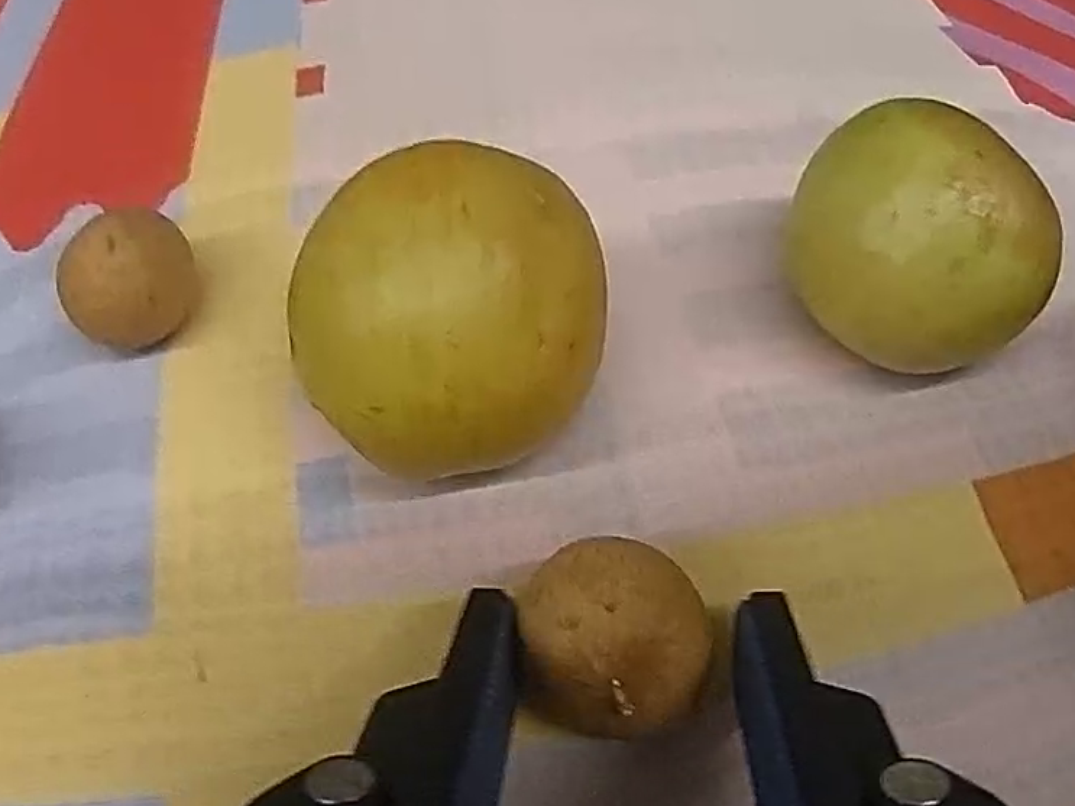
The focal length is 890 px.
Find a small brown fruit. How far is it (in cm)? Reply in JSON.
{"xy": [615, 620], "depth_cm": 10.8}
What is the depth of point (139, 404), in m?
0.144
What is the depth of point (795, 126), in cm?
20.7
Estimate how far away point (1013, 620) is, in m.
0.136
